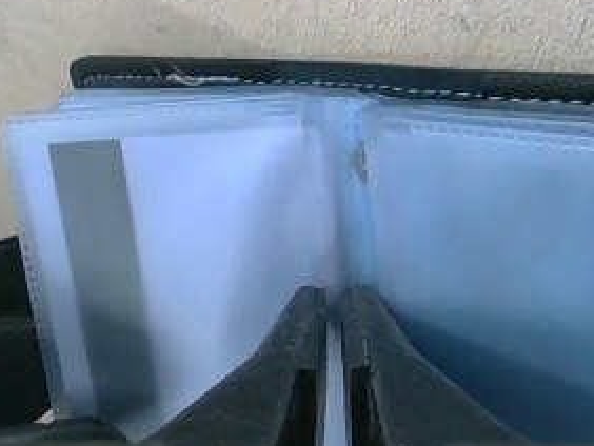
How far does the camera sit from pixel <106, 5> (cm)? Looks like 17.6 cm.
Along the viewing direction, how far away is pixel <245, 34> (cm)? It's roughly 15.3 cm from the lens.
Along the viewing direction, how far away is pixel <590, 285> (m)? 0.106 m from the camera.
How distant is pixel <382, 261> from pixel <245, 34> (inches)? Close to 2.0 in.
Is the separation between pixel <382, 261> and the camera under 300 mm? Yes.
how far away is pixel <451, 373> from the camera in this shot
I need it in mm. I'd estimate 128 mm.
